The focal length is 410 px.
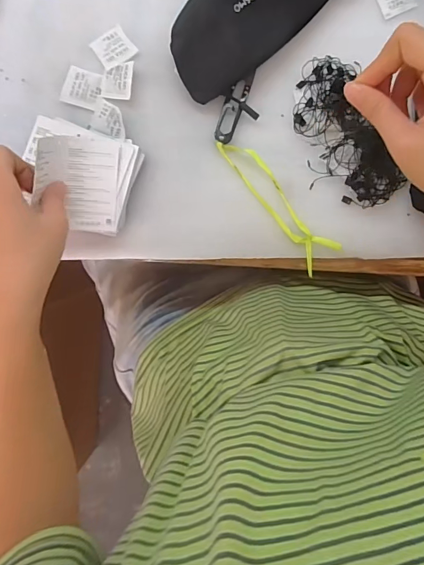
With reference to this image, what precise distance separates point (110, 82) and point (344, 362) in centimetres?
36.6

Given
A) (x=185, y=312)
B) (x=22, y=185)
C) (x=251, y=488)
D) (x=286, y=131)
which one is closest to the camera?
(x=251, y=488)

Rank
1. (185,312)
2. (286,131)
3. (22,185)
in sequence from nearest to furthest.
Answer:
(22,185) → (286,131) → (185,312)

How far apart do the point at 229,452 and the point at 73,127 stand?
34.2 cm

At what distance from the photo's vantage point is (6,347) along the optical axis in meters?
0.34

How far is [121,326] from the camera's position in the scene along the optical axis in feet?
1.85

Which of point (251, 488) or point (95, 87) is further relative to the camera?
point (95, 87)

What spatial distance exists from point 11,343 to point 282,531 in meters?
0.23

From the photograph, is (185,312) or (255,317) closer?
(255,317)

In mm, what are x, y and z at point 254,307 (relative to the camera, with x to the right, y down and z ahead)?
(49, 22, 445)

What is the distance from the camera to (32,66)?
17.27 inches

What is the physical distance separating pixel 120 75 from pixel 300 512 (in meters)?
0.41

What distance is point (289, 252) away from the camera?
42.1 centimetres

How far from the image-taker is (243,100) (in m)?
0.41

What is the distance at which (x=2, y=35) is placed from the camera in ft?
1.44

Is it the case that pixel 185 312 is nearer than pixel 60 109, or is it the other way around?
pixel 60 109

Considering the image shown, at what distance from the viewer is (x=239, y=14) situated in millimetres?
370

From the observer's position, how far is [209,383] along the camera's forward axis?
1.323ft

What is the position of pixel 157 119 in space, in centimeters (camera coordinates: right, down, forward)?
(-5.6, -17.4, 41.9)

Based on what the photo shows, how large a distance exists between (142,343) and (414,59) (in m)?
0.43

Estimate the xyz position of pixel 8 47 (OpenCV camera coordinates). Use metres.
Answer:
(-0.215, -0.255, 0.439)

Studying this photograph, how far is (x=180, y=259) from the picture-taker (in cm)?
45.3

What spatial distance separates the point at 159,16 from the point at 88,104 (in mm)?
124
